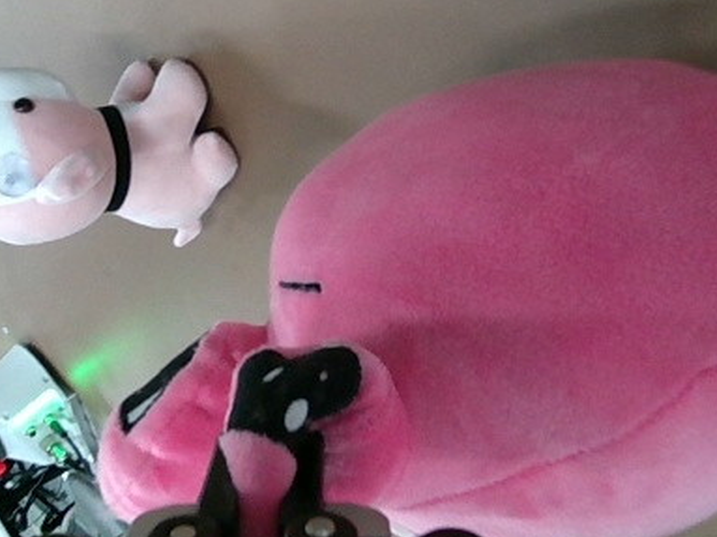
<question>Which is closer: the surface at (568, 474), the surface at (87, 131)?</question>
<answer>the surface at (568, 474)</answer>
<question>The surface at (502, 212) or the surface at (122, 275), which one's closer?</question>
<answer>the surface at (502, 212)</answer>
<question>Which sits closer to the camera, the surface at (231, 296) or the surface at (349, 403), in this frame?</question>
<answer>the surface at (349, 403)</answer>
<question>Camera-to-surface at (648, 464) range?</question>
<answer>17.1 centimetres</answer>
